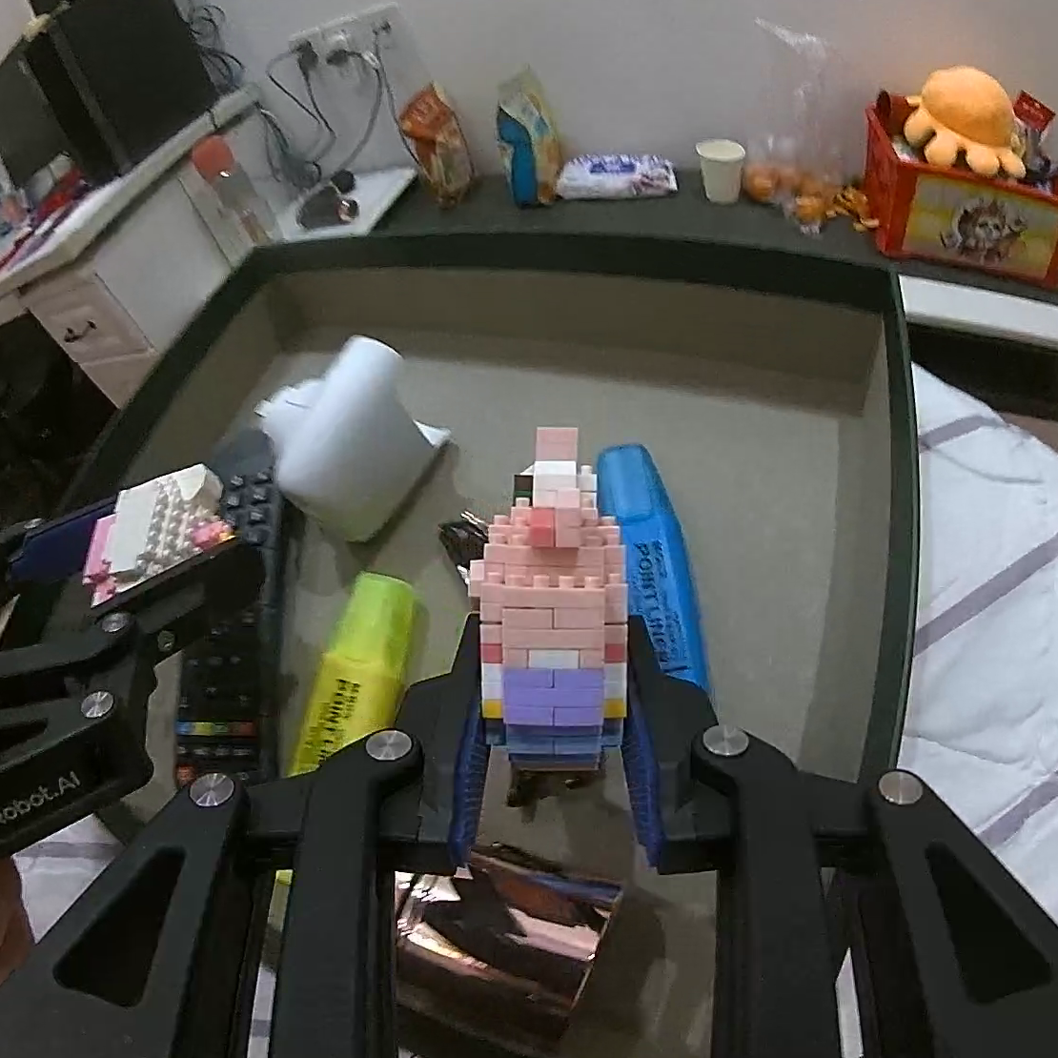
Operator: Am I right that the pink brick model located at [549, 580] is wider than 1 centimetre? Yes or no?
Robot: Yes.
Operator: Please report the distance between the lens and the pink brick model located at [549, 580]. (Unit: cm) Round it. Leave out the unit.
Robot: 9
